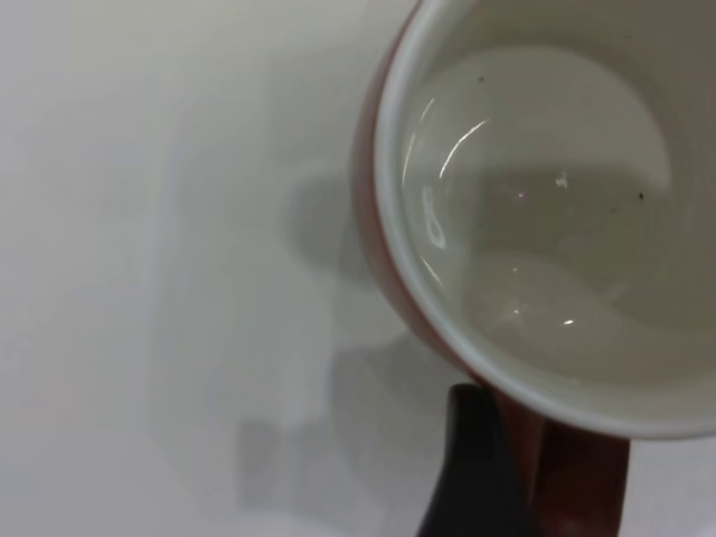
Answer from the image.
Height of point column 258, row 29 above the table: 0.0 centimetres.
